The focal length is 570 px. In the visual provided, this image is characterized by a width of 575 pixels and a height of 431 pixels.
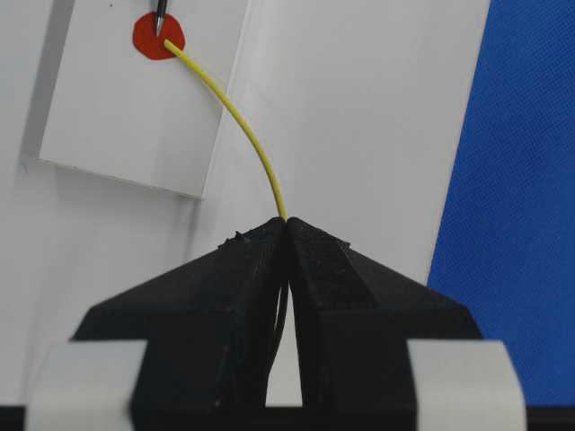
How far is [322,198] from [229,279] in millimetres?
127

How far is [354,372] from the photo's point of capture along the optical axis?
0.217 feet

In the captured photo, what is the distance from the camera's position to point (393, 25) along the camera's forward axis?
0.716ft

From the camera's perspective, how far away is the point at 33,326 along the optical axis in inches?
8.13

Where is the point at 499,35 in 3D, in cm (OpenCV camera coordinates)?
(8.8, -6.9, 22.4)

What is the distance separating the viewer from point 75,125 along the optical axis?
188 mm

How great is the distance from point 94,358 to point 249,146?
0.153 m

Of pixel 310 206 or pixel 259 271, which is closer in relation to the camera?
pixel 259 271

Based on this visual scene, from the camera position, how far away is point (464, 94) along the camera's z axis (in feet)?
0.727

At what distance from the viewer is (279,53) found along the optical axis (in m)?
0.214

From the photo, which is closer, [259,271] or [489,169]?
[259,271]

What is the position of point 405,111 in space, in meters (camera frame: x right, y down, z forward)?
(0.049, -0.038, 0.219)

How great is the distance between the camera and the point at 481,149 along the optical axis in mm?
224

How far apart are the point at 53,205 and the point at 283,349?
0.100 m

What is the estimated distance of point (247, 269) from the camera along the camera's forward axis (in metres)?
0.100

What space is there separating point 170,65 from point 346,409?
0.152m

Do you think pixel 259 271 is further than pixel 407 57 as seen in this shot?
No
